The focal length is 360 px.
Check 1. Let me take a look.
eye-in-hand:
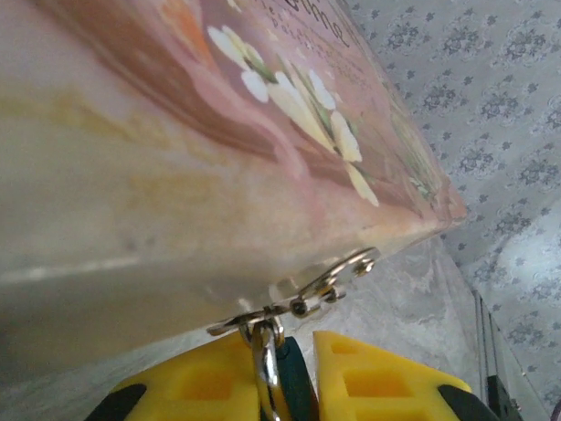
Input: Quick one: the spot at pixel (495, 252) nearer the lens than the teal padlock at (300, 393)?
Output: No
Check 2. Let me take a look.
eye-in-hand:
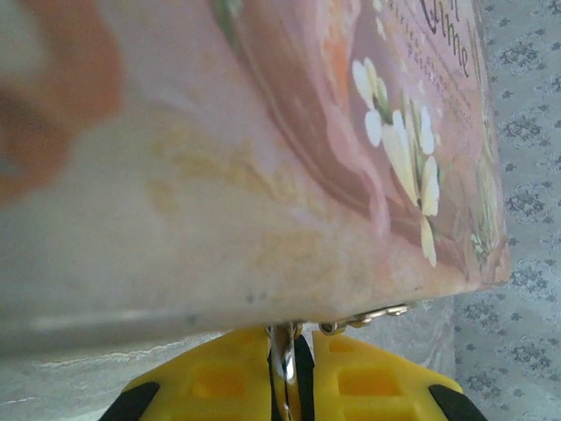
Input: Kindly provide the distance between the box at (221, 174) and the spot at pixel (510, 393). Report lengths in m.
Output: 0.682 m
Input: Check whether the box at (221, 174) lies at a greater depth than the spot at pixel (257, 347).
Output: No
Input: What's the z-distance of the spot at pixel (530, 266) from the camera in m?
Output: 0.532 m
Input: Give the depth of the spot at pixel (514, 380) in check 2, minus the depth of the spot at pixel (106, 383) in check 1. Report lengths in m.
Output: 0.444 m
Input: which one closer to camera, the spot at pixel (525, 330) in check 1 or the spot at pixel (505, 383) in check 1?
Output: The spot at pixel (505, 383) in check 1
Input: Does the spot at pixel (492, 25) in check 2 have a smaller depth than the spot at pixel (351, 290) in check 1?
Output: No
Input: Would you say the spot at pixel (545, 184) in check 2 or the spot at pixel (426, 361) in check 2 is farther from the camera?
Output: The spot at pixel (545, 184) in check 2
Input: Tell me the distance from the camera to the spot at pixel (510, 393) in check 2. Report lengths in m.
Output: 0.542 m
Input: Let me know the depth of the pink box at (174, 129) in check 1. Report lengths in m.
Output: 0.043 m
